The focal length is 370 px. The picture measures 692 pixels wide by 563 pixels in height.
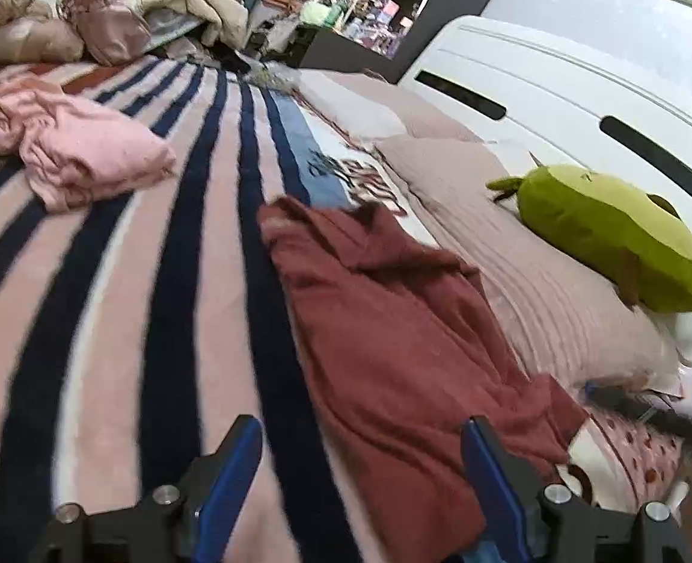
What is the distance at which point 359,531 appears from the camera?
14.9cm

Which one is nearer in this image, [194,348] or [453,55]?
[194,348]

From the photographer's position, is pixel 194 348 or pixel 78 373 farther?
pixel 194 348

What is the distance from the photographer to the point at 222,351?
20.7 cm

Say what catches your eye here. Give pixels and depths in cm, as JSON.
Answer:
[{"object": "rumpled maroon knit garment", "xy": [401, 350], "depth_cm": 20.1}, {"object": "crumpled pale pink garment", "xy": [75, 148], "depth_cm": 23.6}, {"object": "green avocado-shaped plush", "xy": [609, 233], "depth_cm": 42.5}, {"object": "ribbed pink pillow", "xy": [532, 277], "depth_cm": 39.6}, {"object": "pink-and-navy striped fleece blanket", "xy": [62, 340], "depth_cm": 15.6}]

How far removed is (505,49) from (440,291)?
1.17m

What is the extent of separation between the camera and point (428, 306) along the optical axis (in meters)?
0.26

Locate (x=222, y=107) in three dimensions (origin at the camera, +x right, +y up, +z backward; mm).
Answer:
(-256, 366, -676)

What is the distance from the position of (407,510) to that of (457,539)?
0.03 meters

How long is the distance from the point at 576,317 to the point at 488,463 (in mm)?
335

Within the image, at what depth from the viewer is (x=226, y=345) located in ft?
0.70

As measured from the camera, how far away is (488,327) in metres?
0.26

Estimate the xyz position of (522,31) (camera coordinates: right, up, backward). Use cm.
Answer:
(57.2, 87.0, -93.1)

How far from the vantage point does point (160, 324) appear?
0.20 metres

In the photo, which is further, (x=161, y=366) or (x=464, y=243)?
(x=464, y=243)

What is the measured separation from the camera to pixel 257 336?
23.0cm

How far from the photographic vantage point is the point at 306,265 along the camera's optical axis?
257 mm

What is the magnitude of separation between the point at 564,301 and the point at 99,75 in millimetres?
948
